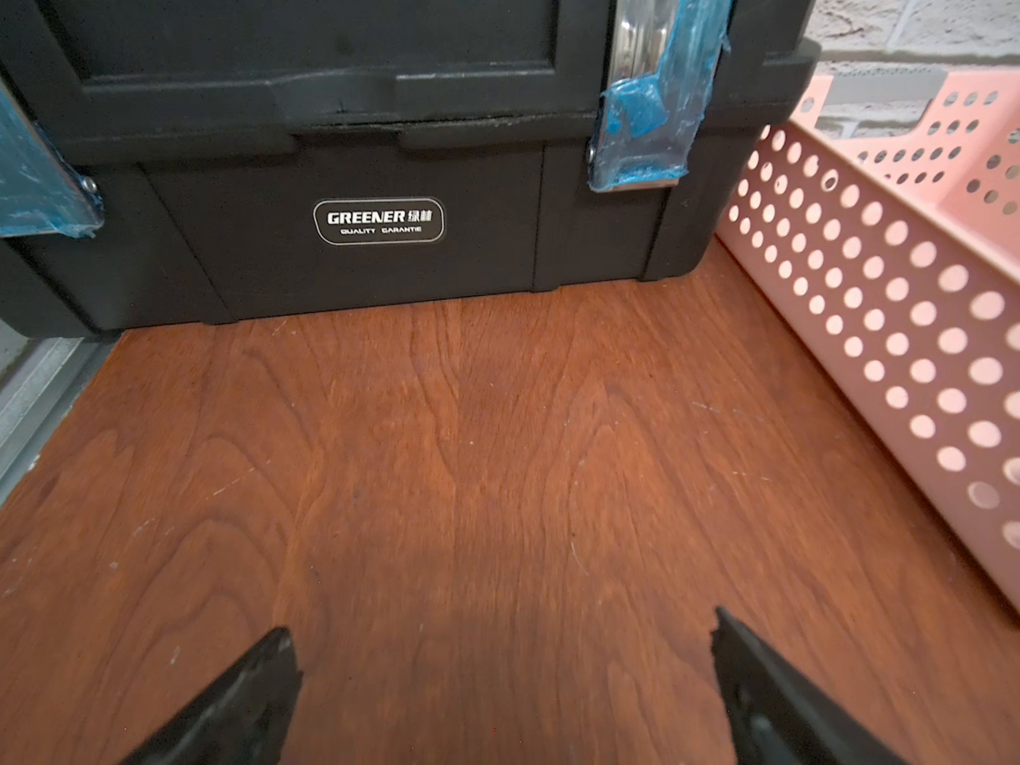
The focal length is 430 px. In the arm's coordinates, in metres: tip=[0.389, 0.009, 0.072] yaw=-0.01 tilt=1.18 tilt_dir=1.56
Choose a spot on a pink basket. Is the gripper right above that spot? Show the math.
Pink basket: pixel (937, 248)
Spot straight below the gripper: (510, 688)
Error right in the picture ≈ 0.160 m
Error up in the picture ≈ 0.118 m
Picture right, in the arm's axes = (cos(yaw), sin(yaw)) = (cos(-0.01), sin(-0.01)) = (1.000, -0.010)
Picture up, in the arm's axes = (-sin(yaw), cos(yaw)) = (0.010, 1.000)
Move = error right * picture right + error up * picture up = 0.160 * (1.000, -0.010) + 0.118 * (0.010, 1.000) = (0.161, 0.116) m
Target = tip + move = (0.389, 0.009) + (0.161, 0.116) = (0.550, 0.125) m
Length of the move = sqrt(0.161^2 + 0.116^2) = 0.198 m
Lined up (within 0.02 m)? 0.198 >= 0.02, so no
